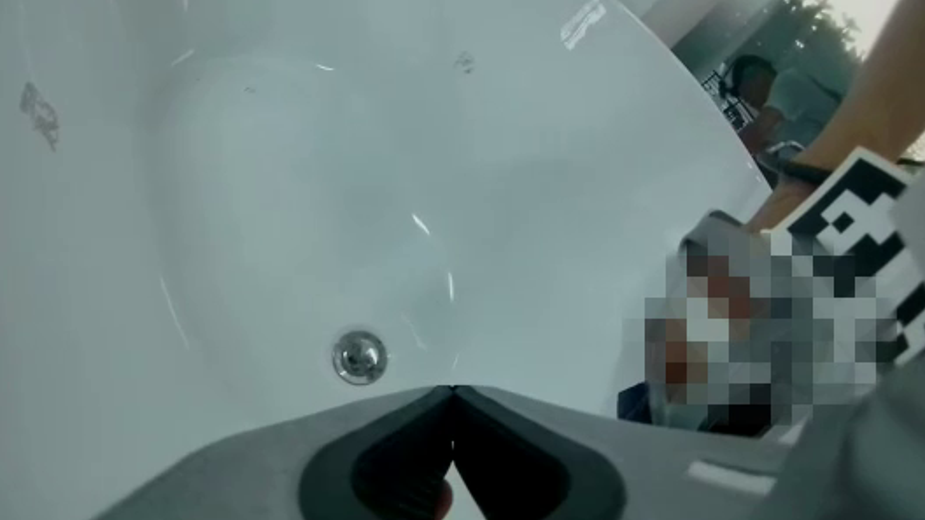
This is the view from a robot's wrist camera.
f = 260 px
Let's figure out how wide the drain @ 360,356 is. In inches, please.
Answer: 3 in
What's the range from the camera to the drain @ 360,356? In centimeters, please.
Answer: 32 cm
